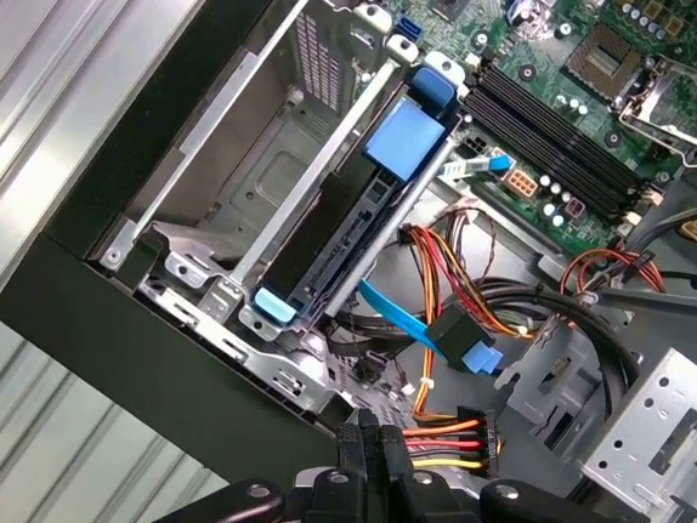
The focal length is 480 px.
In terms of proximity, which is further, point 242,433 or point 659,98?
point 659,98

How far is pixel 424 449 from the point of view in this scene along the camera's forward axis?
172 mm

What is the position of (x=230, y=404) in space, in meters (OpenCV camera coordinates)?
(-0.043, 0.052, 0.173)

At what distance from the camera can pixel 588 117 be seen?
333 mm

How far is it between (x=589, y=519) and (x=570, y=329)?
0.716 ft

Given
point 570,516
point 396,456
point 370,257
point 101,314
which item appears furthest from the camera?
point 370,257

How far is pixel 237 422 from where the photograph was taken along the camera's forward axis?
0.568 feet

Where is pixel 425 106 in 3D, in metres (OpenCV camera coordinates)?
(0.031, -0.062, 0.191)

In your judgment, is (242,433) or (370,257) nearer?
(242,433)

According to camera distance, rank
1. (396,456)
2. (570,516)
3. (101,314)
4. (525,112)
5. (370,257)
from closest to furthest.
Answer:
(570,516) < (396,456) < (101,314) < (370,257) < (525,112)

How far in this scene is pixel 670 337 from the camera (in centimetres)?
24.2

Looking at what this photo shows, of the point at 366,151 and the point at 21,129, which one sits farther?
the point at 21,129

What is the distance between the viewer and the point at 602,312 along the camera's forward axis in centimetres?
34.0

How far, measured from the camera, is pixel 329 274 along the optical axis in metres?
0.195

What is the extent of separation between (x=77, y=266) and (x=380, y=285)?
21.3 cm

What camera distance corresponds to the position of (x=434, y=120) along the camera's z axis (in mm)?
193

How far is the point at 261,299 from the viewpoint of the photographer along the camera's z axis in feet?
0.600

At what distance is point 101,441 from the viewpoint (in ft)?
1.137

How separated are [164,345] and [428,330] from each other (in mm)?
95

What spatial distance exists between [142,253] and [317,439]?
3.69 inches

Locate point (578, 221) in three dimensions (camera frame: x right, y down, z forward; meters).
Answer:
(0.159, -0.028, 0.334)

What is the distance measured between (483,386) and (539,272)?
0.301 ft

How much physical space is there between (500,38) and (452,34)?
1.33 inches
